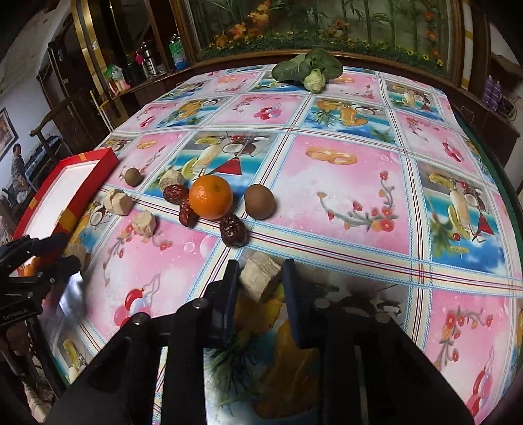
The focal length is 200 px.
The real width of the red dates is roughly 1.9 cm.
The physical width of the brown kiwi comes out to 2.2 cm.
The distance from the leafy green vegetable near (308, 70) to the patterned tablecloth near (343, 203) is 28.8 cm.
